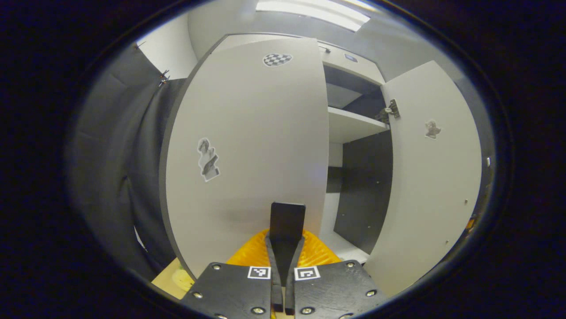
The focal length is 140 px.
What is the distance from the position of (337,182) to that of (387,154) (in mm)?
212

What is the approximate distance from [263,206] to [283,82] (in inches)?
8.24

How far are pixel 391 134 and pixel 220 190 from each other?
38.6 cm

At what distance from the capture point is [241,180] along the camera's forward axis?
0.170m

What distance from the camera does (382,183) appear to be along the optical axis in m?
0.298

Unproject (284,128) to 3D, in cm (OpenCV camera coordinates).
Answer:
(0.4, -5.0, 18.6)

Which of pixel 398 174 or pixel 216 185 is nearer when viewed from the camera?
pixel 216 185

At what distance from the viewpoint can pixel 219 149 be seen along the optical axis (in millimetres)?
166

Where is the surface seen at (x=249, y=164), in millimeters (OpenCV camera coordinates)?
(-41, 4, 173)

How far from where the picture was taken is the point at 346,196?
43.3 cm

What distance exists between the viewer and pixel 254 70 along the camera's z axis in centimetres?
17.9

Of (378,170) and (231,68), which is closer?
(231,68)

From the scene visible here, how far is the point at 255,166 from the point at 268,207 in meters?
0.062

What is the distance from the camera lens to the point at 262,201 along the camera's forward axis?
17.4 centimetres

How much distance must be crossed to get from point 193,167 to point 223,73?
16.7 centimetres

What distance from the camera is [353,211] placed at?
389 mm

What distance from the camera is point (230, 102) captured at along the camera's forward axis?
0.171 meters

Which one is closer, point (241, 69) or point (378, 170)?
point (241, 69)

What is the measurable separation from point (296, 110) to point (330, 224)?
1.545ft

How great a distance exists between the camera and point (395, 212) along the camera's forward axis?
0.763 feet

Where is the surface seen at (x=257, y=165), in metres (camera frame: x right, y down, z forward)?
(-0.030, 0.006, 0.176)
